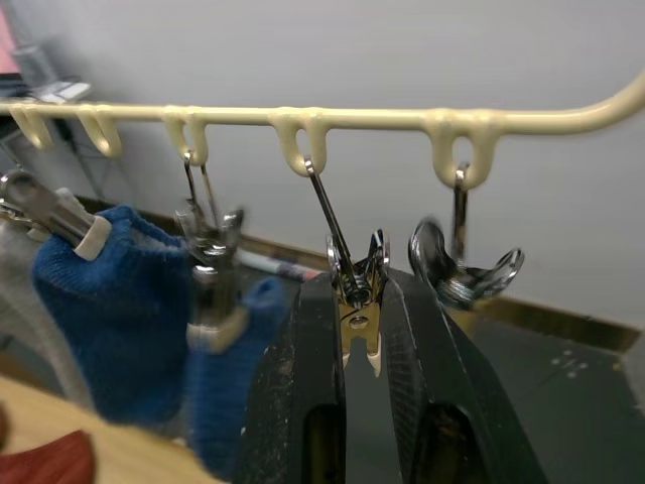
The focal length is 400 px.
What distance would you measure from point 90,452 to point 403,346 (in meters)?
0.327

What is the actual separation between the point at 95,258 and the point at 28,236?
27 mm

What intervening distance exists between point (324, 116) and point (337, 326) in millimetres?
77

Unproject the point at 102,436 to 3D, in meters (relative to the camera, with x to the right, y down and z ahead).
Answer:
(-0.180, 0.156, 0.314)

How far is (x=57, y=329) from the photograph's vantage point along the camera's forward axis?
17.6cm

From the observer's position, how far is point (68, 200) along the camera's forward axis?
0.501 ft

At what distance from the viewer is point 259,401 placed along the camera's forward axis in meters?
0.063

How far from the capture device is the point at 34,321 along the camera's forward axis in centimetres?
18.1

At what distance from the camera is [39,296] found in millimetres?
156

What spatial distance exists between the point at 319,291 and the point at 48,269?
12.2 centimetres

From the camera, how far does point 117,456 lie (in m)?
0.301

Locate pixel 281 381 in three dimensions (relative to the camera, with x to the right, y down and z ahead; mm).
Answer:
(-7, 23, 64)

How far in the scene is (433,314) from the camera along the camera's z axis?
0.077m

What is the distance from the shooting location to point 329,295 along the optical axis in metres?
0.085

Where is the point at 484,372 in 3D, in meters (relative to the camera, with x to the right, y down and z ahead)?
(0.027, 0.022, 0.067)

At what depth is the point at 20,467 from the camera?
0.293 m
